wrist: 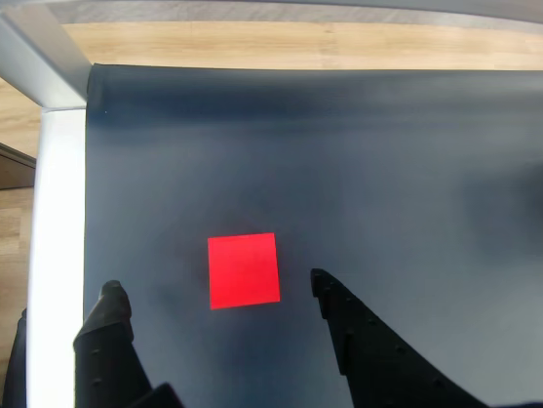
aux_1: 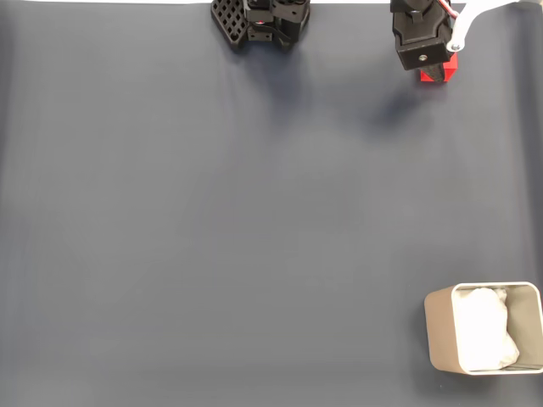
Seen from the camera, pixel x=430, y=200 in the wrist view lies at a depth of 7 inches.
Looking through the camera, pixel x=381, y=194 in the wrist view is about 7 inches away.
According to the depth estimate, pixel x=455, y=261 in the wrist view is 7 inches from the camera.
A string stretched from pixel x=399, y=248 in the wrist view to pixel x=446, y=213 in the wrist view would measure 2 inches.
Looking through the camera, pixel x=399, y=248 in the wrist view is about 7 inches away.
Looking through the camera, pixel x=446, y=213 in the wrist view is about 7 inches away.
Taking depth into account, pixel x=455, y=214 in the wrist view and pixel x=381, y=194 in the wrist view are 2 inches apart.
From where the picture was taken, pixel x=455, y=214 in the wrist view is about 7 inches away.
